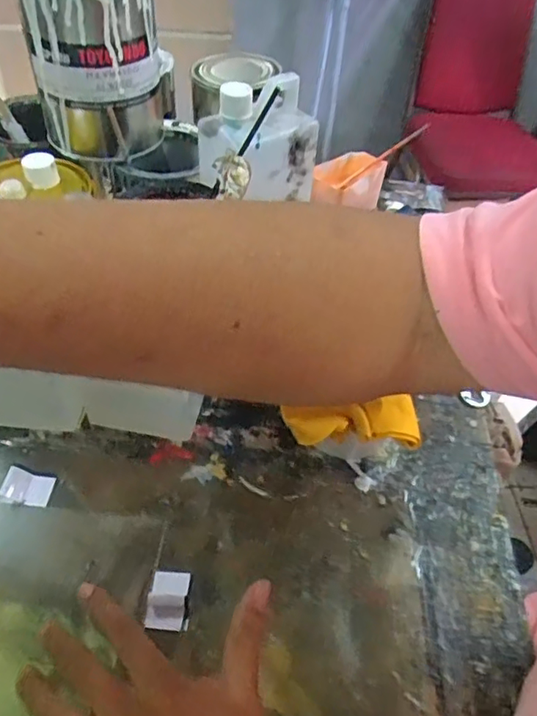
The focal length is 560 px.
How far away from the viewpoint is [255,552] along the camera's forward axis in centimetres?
44.6

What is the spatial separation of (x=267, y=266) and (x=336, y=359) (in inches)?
2.04

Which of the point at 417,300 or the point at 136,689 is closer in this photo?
the point at 417,300

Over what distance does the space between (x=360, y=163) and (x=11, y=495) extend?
1.838 ft

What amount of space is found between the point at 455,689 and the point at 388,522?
0.12 metres

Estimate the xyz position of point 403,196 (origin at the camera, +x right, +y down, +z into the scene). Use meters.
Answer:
(0.195, -0.234, 0.800)

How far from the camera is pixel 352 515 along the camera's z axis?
0.47m

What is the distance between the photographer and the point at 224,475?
485 mm

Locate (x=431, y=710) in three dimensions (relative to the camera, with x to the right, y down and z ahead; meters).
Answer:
(0.110, 0.236, 0.377)

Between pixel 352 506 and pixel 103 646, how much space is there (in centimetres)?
21.7

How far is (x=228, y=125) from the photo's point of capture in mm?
449

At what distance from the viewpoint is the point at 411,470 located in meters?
0.50

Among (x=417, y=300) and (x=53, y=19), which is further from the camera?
(x=53, y=19)

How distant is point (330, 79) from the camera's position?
1816mm

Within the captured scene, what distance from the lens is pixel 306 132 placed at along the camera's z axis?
474 millimetres

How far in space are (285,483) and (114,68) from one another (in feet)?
1.22

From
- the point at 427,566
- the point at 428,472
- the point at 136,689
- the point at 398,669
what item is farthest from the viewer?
the point at 428,472

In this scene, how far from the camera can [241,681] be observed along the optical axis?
358mm

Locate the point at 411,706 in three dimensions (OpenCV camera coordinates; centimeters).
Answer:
(9.6, 23.3, 37.7)

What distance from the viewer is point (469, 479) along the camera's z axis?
0.49m

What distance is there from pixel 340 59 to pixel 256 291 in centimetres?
182.4

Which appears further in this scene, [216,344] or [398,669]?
[398,669]

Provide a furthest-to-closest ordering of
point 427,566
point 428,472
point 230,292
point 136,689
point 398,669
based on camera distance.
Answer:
point 428,472
point 427,566
point 398,669
point 136,689
point 230,292
